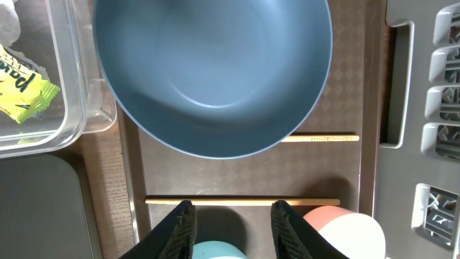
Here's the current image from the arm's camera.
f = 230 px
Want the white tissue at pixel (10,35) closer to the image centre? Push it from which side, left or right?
Left.
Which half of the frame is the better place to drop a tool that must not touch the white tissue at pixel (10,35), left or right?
Right.
